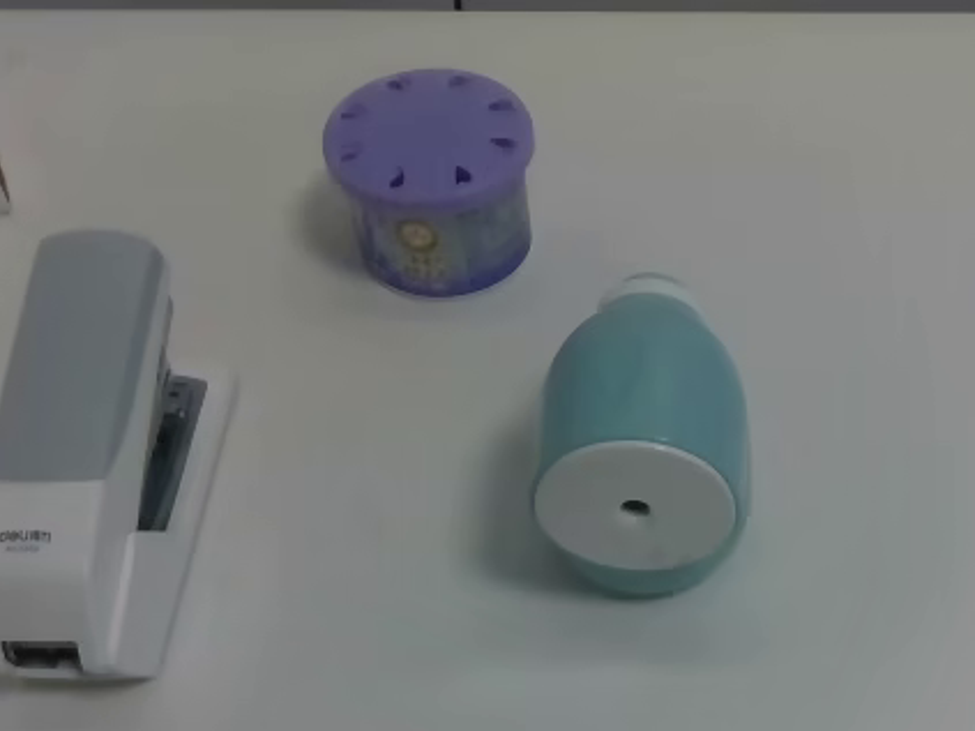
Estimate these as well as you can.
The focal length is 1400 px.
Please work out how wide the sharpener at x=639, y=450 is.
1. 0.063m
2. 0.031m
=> 1. 0.063m
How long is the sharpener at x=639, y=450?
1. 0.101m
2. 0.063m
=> 1. 0.101m
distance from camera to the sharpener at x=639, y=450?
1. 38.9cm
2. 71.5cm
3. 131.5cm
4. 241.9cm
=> 1. 38.9cm
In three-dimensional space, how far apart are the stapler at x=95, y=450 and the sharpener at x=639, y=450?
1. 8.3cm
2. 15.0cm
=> 2. 15.0cm
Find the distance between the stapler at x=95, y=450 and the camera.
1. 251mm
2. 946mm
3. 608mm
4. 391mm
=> 4. 391mm
